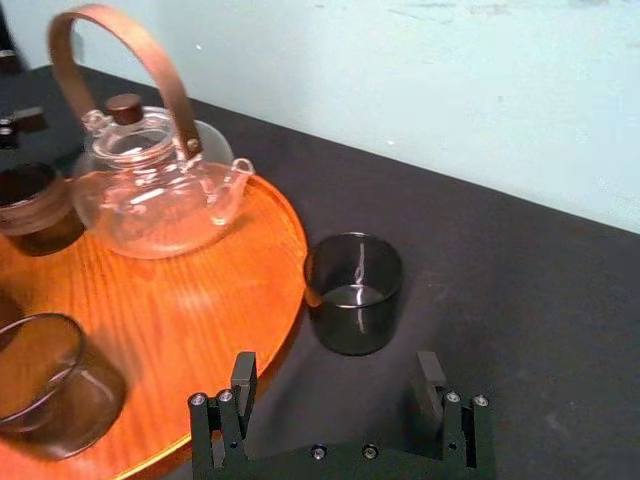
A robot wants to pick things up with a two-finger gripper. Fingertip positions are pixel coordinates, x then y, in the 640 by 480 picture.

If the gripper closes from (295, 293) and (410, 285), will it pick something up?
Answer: Yes

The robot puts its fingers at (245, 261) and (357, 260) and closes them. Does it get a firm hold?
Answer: No

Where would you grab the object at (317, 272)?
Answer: [[291, 295], [416, 295]]

